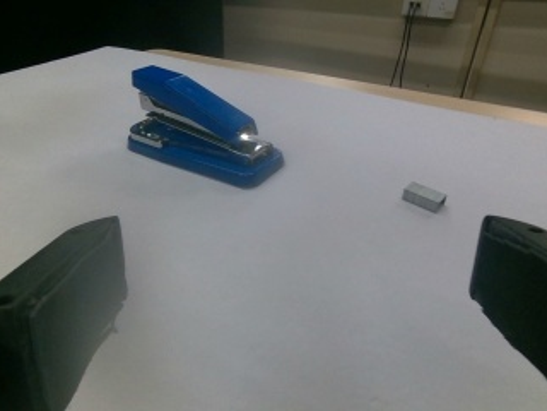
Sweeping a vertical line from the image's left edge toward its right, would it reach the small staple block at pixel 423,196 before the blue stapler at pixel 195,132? no
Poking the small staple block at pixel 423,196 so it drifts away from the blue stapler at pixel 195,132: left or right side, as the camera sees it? left
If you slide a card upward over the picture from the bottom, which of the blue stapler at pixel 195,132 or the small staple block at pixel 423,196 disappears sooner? the small staple block
